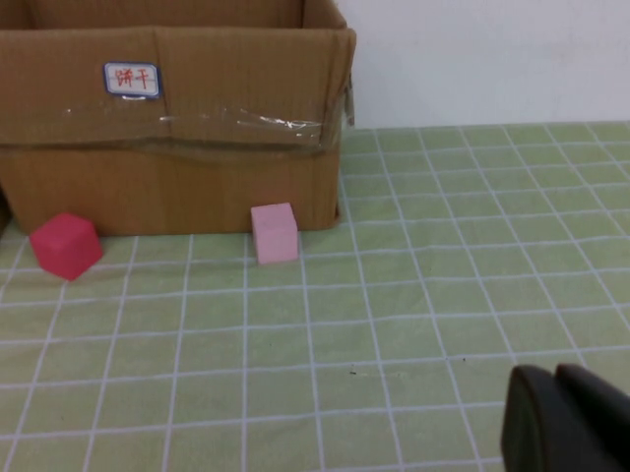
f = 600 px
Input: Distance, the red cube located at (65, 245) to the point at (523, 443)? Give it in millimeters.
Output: It's about 446 millimeters.
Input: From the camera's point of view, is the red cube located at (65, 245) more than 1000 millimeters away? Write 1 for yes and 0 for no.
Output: 0
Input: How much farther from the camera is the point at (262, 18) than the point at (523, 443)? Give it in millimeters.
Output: Roughly 477 millimeters.
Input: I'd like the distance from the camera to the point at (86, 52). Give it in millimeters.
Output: Roughly 423 millimeters from the viewpoint.
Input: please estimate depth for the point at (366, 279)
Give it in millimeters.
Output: Somewhere near 511 millimeters.
